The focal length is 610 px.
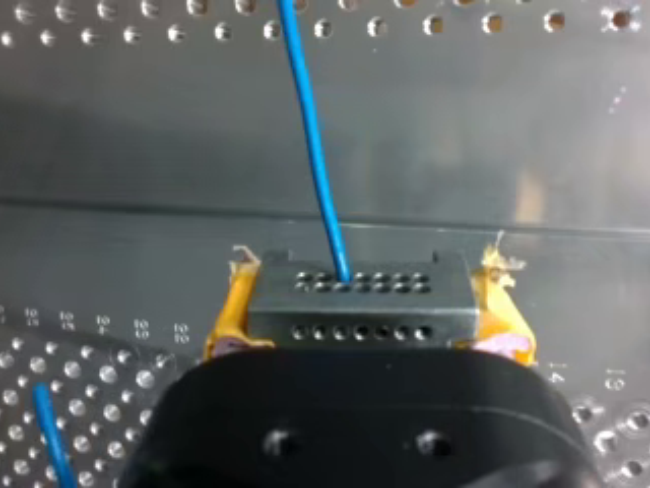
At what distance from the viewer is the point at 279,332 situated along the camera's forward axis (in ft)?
0.371

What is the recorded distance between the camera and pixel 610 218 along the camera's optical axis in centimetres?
20.7

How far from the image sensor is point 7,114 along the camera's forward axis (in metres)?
0.276

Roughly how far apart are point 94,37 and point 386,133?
0.127m

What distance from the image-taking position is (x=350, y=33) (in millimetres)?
221

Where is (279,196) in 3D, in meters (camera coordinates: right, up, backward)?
(-0.018, 0.019, -0.244)

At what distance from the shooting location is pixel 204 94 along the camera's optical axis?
0.801ft

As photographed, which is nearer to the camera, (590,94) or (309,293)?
(309,293)

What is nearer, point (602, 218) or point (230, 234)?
point (602, 218)

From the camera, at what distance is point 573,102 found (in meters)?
0.202

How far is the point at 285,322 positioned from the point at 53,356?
22.9 cm

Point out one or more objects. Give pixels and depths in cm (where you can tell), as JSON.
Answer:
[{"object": "blue cable", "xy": [315, 131]}, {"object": "grey connector", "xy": [356, 291], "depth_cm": 11.5}]

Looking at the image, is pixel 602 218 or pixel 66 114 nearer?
pixel 602 218

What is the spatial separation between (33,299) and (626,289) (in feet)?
0.851

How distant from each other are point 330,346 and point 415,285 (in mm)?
20

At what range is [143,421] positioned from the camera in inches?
11.57

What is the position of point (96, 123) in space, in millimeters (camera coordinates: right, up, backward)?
(-96, 51, -263)

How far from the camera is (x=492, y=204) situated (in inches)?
8.60
